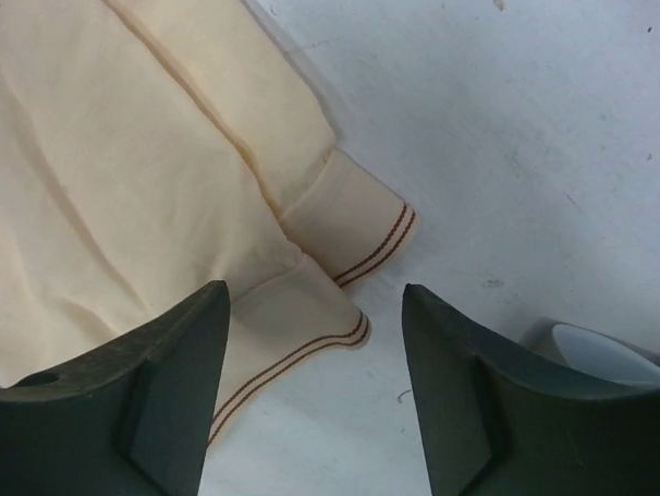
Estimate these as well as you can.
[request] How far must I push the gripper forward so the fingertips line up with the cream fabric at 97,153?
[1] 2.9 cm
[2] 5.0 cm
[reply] [1]
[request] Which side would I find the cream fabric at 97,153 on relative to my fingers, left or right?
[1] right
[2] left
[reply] [2]
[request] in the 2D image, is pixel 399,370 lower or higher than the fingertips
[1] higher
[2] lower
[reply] [2]
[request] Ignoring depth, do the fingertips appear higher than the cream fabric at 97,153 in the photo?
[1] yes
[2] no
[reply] [2]
